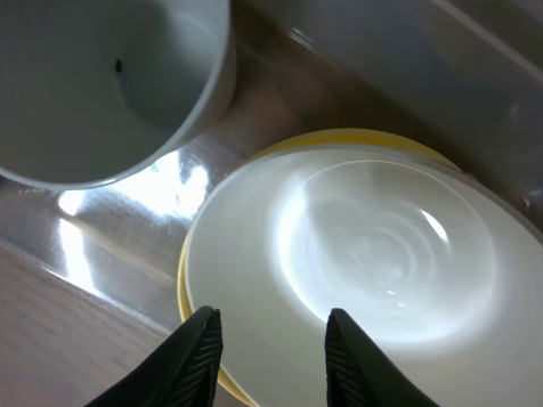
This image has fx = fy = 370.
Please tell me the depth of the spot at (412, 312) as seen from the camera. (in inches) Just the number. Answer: 7.0
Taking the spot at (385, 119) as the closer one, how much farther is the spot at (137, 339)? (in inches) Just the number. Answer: 1.0
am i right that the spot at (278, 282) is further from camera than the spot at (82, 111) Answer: yes
